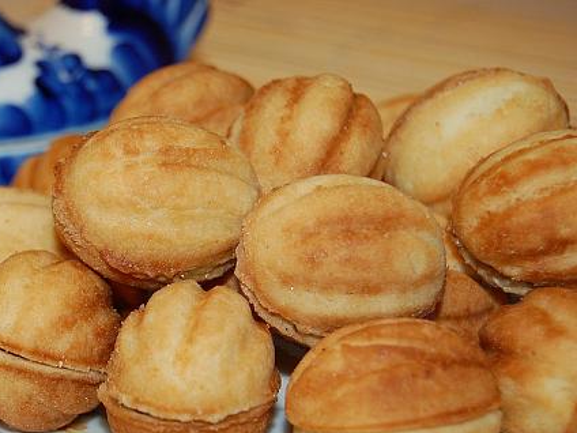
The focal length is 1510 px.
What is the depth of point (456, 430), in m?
0.28
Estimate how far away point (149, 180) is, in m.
0.32
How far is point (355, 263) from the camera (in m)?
0.30
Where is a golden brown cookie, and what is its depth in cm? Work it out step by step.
Pixel: (392, 411)
Endpoints: (289, 420), (498, 401)
Size in the image = √((498 − 289)² + (420 − 401)²) = 210 px
Actual size ≈ 4.0 cm
Distance from the camera = focal length × actual size / size in the image = 1510 × 4.0 / 210 = 28.8 cm
